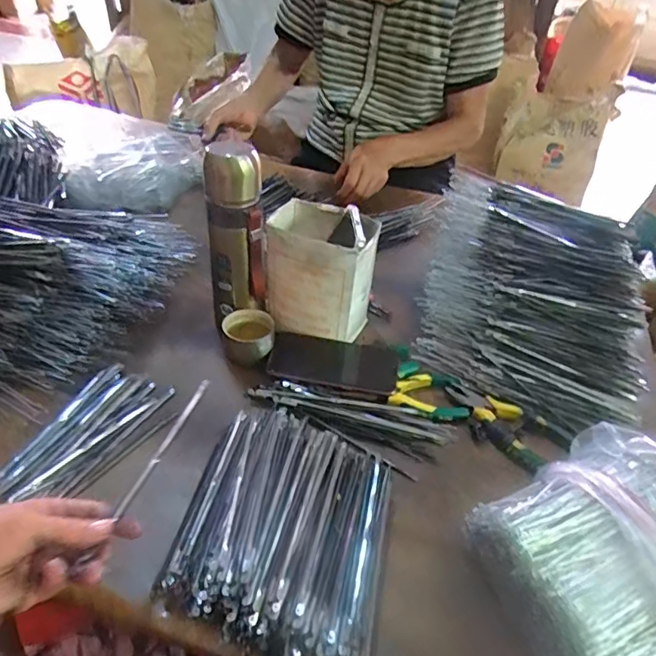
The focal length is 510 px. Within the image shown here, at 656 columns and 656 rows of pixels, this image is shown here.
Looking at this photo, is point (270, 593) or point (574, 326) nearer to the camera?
point (270, 593)

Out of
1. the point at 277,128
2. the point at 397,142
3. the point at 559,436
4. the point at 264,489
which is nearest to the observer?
the point at 264,489

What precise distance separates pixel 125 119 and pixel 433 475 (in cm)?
108.0

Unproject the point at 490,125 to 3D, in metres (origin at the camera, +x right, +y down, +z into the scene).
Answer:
(0.649, -0.808, 2.052)

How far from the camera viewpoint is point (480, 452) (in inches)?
22.37

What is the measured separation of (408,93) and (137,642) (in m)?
1.10

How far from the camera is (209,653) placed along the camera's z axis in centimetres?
40.5

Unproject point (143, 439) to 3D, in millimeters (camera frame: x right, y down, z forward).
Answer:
(-194, 118, 542)

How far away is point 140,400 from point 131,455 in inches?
2.41

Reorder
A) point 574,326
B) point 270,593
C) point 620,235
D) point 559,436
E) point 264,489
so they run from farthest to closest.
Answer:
point 620,235
point 574,326
point 559,436
point 264,489
point 270,593

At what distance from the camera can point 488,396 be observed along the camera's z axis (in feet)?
1.99

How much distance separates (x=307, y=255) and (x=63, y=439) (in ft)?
1.04

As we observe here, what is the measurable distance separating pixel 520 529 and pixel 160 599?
0.30 metres

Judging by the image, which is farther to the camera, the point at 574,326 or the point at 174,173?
the point at 174,173

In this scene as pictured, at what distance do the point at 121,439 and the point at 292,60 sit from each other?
0.95 m

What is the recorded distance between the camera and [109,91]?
149.7cm

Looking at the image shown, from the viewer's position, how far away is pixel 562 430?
0.58 metres

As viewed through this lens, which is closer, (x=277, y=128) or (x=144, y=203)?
(x=144, y=203)

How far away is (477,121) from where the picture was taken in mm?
1065

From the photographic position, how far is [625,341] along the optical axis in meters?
0.63

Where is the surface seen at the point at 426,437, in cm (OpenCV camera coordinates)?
(11.0, 12.3, 57.6)

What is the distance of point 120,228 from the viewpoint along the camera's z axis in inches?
26.64

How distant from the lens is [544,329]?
632mm
